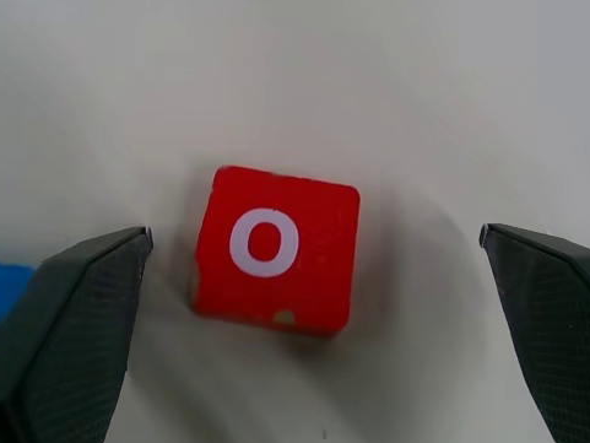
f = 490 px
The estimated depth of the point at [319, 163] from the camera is 4.6 inches.
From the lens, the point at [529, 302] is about 3.4 inches away.
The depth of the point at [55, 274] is 2.8 inches.
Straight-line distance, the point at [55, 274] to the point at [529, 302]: 3.1 inches.
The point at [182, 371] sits 4.0 inches from the camera.
